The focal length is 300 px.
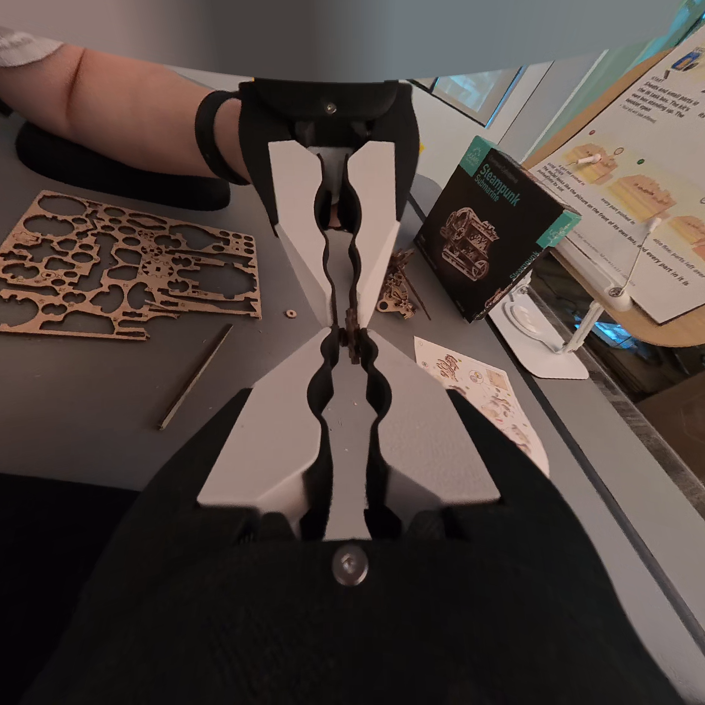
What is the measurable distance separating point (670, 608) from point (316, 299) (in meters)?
0.414

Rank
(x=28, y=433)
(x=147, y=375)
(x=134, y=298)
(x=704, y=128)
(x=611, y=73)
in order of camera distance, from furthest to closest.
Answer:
(x=611, y=73)
(x=704, y=128)
(x=134, y=298)
(x=147, y=375)
(x=28, y=433)

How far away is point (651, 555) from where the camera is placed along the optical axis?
0.299 m

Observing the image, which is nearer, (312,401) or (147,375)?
(312,401)

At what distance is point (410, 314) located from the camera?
36.3 cm

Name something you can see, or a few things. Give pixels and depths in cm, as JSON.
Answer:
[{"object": "thin stick", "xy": [195, 378], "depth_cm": 21.9}, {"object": "cut-out wooden sheet", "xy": [123, 263], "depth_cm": 25.5}]

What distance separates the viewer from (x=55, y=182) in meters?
0.286

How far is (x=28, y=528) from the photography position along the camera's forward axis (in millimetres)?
131

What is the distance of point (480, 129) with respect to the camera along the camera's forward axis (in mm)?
2919

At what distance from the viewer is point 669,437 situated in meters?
1.987

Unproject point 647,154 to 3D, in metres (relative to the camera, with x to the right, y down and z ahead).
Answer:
(0.342, -0.230, 0.349)

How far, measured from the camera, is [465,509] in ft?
0.204

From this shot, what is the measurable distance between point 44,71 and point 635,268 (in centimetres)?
57.9

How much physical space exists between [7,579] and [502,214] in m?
0.497

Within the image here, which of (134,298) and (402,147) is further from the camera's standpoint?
(134,298)

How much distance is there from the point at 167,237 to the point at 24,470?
22.5 cm

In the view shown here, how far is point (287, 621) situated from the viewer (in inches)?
1.72

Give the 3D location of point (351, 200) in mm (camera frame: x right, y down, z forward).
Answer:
(-1, -80, 159)
